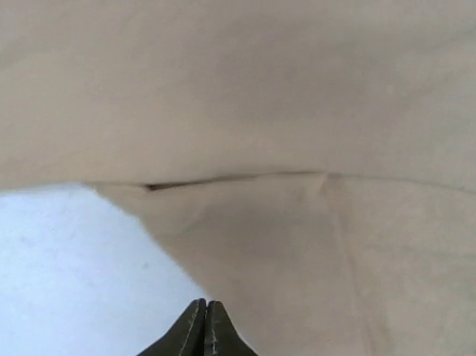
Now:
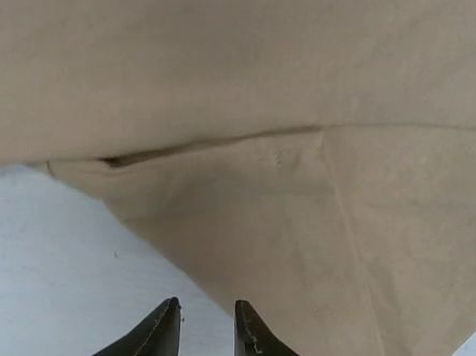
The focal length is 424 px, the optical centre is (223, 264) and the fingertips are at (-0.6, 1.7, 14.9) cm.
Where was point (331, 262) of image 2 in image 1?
[330, 292]
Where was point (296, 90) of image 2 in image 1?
[306, 142]
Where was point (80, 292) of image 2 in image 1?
[112, 294]
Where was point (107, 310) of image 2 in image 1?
[134, 312]
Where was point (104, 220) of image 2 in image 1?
[137, 234]
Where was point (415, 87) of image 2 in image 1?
[409, 149]
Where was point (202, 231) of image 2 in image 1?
[219, 252]
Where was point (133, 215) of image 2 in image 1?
[162, 232]
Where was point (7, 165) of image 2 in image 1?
[66, 182]
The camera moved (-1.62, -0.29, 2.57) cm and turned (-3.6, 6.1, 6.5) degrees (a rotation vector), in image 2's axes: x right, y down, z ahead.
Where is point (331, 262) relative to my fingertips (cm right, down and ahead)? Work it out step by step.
In image 1: (330, 292)
Lens distortion: small
Without the rotation = (330, 292) rotated by (3.6, -6.1, -6.5) degrees = (284, 256)
Disparity in x = 284 - 331 = -47 px
Pixels from centre = 284 - 223 = 61 px
Depth = (focal length * move right - pixels from centre * move ahead) / disparity = (424 * (-1.62) - 61 * 2.57) / (-47) = (-686.88 - 156.77) / (-47) = -843.65 / (-47) = 17.9 cm
Right of the camera = (x - centre x) * depth / focal length = (331 - 223) * 17.9 / 424 = 4.6 cm
Down from the camera = (y - centre y) * depth / focal length = (262 - 264) * 17.9 / 424 = -0.1 cm
From the fingertips = (right, down, depth) - fingertips = (4.6, -0.1, 17.9) - (-0.6, 1.7, 14.9) = (5.2, -1.8, 3.0) cm
If I closed now, would that point be between the fingertips? no
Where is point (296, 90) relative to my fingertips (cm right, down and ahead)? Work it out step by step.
In image 1: (306, 142)
Lens distortion: small
Without the rotation = (306, 142) rotated by (3.6, -6.1, -6.5) degrees = (245, 108)
Disparity in x = 245 - 296 = -51 px
Pixels from centre = 245 - 223 = 22 px
Depth = (focal length * move right - pixels from centre * move ahead) / disparity = (424 * (-1.62) - 22 * 2.57) / (-51) = (-686.88 - 56.54) / (-51) = -743.42 / (-51) = 14.6 cm
Right of the camera = (x - centre x) * depth / focal length = (296 - 223) * 14.6 / 424 = 2.5 cm
Down from the camera = (y - centre y) * depth / focal length = (90 - 264) * 14.6 / 424 = -6.0 cm
From the fingertips = (right, down, depth) - fingertips = (2.5, -6.0, 14.6) - (-0.6, 1.7, 14.9) = (3.1, -7.7, -0.3) cm
If I closed now, would that point be between the fingertips? no
